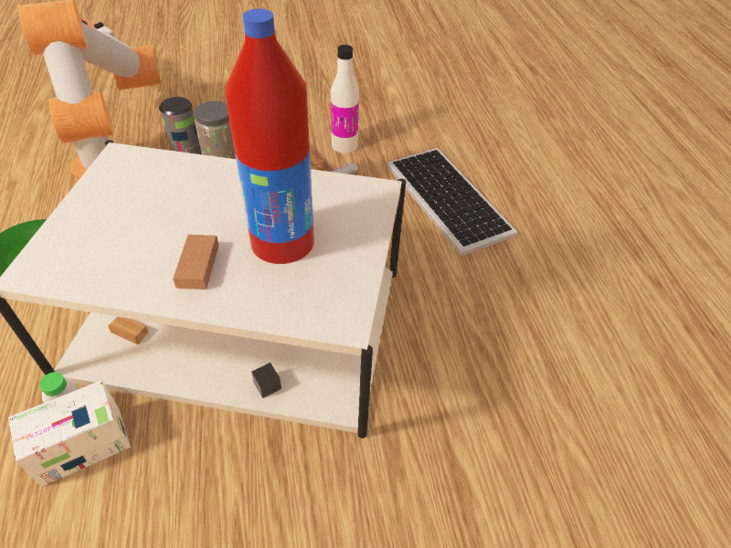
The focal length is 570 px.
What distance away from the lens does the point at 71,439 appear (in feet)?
2.42

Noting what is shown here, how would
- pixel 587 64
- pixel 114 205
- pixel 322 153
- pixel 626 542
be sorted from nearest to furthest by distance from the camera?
pixel 626 542
pixel 114 205
pixel 322 153
pixel 587 64

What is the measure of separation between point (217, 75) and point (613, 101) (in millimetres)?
1027

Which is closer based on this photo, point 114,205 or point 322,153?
point 114,205

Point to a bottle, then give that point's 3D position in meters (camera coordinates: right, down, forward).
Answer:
(344, 104), at (-0.043, -0.355, 1.200)

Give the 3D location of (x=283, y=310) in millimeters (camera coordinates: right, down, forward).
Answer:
(-101, 46, 711)

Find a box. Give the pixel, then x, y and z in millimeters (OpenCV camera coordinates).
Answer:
(195, 262), at (-217, -15, 734)

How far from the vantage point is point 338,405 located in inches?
33.43

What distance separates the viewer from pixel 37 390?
0.87 metres

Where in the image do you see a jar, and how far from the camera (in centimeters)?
(215, 130), 115.9 centimeters

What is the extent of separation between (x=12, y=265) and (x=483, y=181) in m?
0.89

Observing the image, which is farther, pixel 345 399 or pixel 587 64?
pixel 587 64

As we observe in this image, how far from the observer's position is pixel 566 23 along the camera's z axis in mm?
1771

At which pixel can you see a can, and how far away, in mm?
(180, 125), 1185 mm

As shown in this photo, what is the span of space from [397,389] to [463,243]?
33.6cm

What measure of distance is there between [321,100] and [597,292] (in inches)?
31.90

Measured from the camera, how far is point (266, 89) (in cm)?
58.4

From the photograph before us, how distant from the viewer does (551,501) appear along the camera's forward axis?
2.559 feet

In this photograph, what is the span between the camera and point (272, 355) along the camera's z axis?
35.62 inches

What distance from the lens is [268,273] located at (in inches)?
29.60

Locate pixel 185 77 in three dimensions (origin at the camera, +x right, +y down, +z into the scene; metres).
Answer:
(-0.469, -0.512, 1.489)
